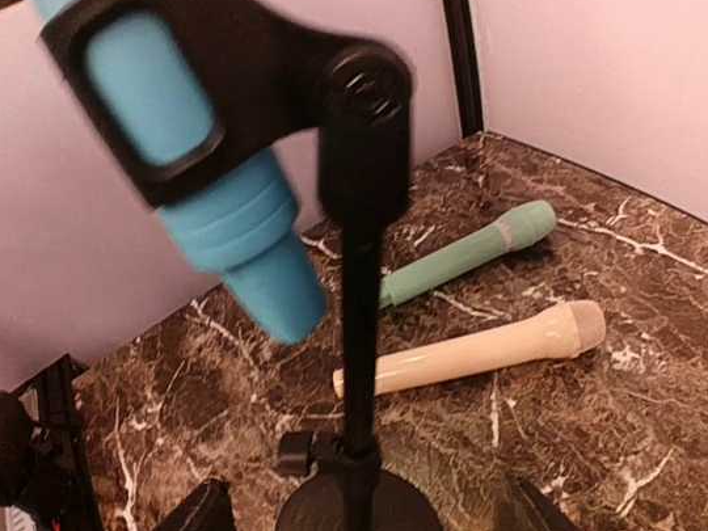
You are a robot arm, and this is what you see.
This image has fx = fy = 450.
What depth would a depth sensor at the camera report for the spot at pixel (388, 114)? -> 9 cm
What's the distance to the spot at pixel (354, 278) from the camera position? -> 12 cm
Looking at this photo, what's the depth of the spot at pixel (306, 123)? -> 9 cm
